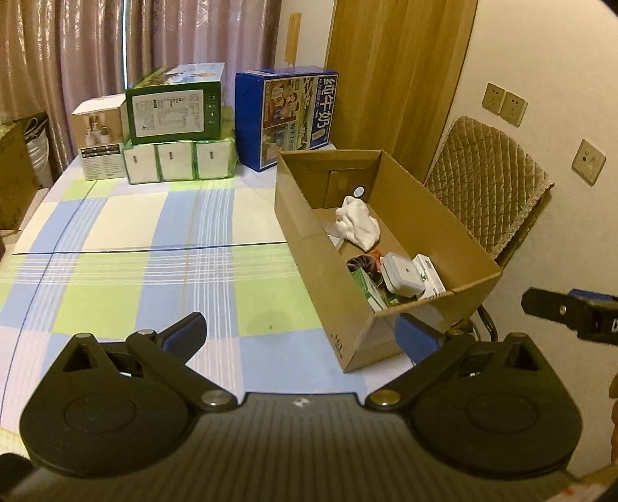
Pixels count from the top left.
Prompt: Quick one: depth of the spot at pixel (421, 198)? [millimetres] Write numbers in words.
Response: Four hundred fifty-three millimetres.

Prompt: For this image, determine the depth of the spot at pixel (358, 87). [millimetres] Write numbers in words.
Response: Seven hundred sixty-seven millimetres.

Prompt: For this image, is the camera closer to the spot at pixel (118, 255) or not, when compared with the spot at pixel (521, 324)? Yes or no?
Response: Yes.

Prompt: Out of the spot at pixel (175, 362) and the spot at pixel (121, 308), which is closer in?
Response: The spot at pixel (175, 362).

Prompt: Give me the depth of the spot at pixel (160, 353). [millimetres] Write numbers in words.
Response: Seventy-eight millimetres.

